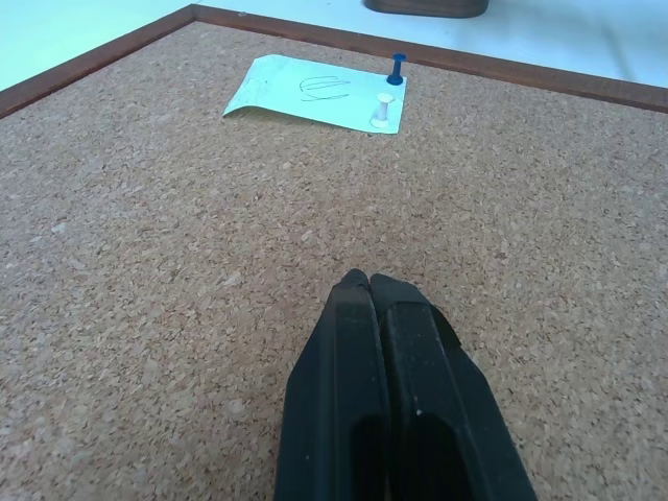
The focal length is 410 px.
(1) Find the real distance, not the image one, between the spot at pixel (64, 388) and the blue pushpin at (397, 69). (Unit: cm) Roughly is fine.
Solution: 17 cm
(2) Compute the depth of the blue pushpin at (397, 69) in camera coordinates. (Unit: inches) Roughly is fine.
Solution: 7 in
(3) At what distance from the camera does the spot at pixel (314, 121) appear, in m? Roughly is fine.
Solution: 0.17 m
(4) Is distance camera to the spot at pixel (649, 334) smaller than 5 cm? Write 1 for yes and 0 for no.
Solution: 0
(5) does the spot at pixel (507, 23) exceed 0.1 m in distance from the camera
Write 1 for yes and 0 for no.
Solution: 1
